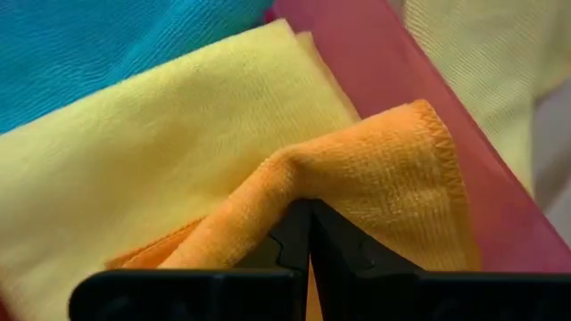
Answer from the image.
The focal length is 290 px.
**Question:** In this picture, how far from the camera is the yellow towel at pixel column 134, row 160?
**Answer:** 10.6 cm

**Question:** Which of these is closer to the viewer: the teal towel at pixel column 89, row 45 or the orange towel at pixel column 375, row 186?
**Answer:** the orange towel

**Question:** Distance, the teal towel at pixel column 89, row 45 to the orange towel at pixel column 375, row 186?
**Answer:** 13.6 cm

**Question:** Camera-to-spot at column 286, row 78 range?
**Answer:** 11.8 cm

**Question:** what is distance of the spot at column 482, row 63 to the camera
**Answer:** 17.4 cm

**Question:** How far from the spot at column 337, row 138 is the yellow towel at pixel column 134, row 160?
**Answer:** 7.4 cm

**Question:** Measure the spot at column 286, row 78 to the spot at column 482, row 63, straight line.
**Answer:** 13.3 cm

**Question:** What distance separates the spot at column 111, row 32 from the spot at column 438, row 141?
**Answer:** 14.4 cm

